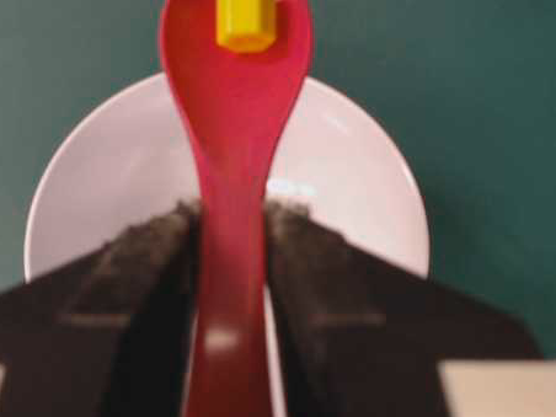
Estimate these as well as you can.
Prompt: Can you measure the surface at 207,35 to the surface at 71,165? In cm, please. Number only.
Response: 18.0

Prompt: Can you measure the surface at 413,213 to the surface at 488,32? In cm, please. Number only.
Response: 15.9

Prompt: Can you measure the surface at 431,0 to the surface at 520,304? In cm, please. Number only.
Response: 17.8

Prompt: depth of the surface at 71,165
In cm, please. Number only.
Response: 34.0

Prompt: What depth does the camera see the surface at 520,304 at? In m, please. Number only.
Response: 0.373

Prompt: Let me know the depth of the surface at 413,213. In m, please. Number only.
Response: 0.328

